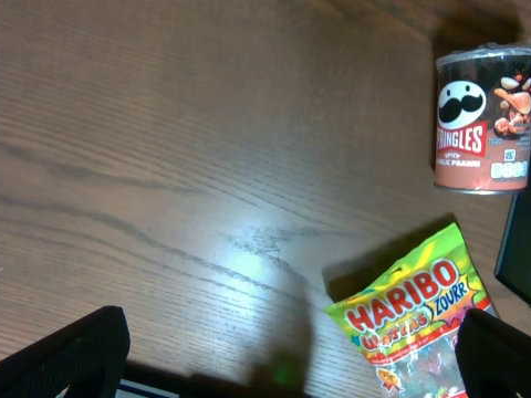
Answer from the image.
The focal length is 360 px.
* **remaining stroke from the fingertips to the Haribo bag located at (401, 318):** 174 millimeters.
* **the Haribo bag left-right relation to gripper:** Right.
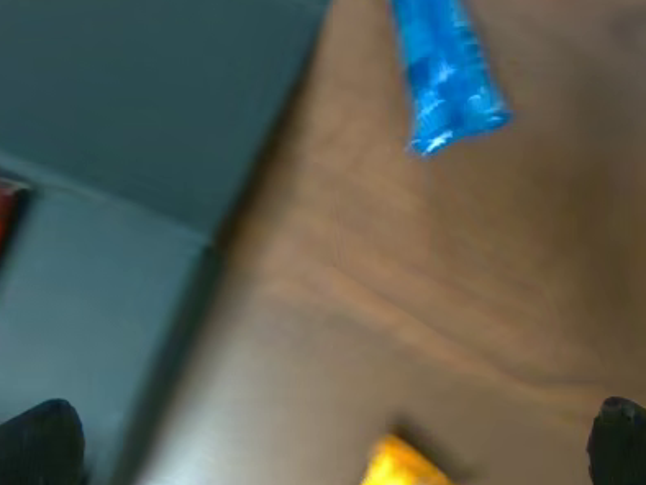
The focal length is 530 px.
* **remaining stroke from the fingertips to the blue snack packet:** 242 millimeters.
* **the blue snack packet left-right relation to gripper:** Right.
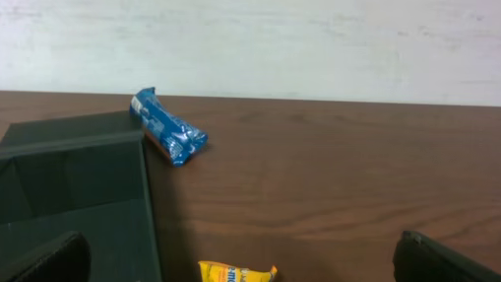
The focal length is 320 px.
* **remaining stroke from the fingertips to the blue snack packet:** 311 millimeters.
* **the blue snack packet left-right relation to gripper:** Left.
